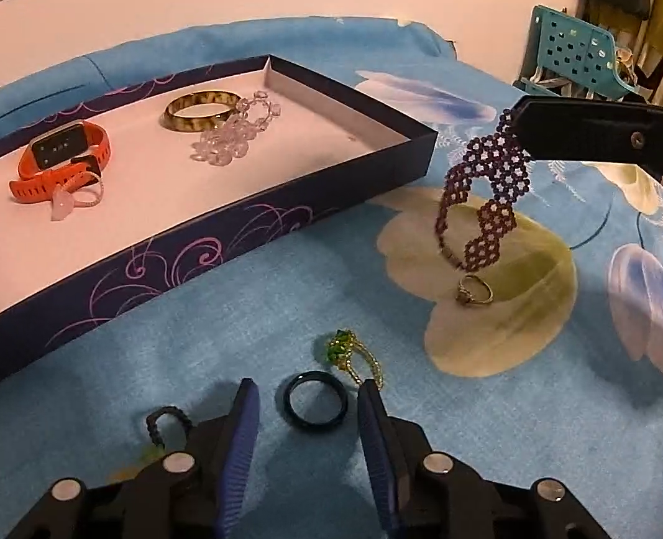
How far from the camera would you say the dark blue tray at (x=180, y=261) is? No need to be exact.
=> 0.14 m
How far from the camera would you say the teal basket at (x=575, y=56) is? No need to be exact.
=> 0.69 m
How far from the camera would you say the surface at (x=45, y=431) is? No need to be exact.
=> 0.10 m
How far from the camera would you say the surface at (x=279, y=202) is? No need to be exact.
=> 0.16 m
How far from the camera would you say the surface at (x=99, y=441) is? No need to be exact.
=> 0.10 m
How far from the camera would you say the surface at (x=393, y=46) is? No need to be exact.
=> 0.50 m
